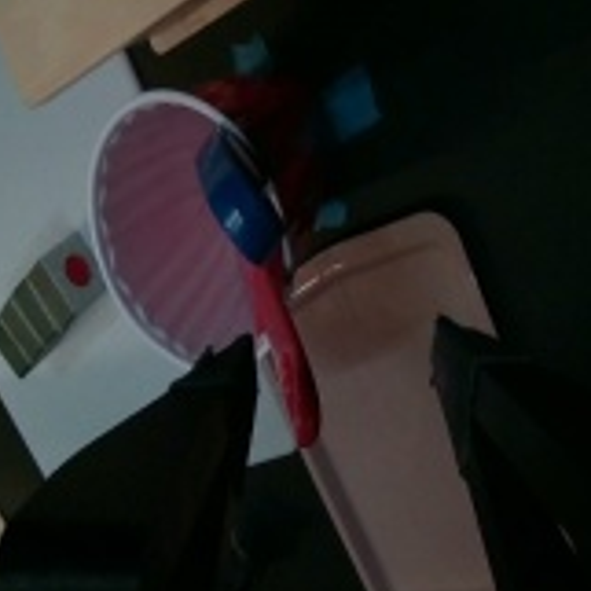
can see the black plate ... no
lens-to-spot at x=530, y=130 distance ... 27.3 centimeters
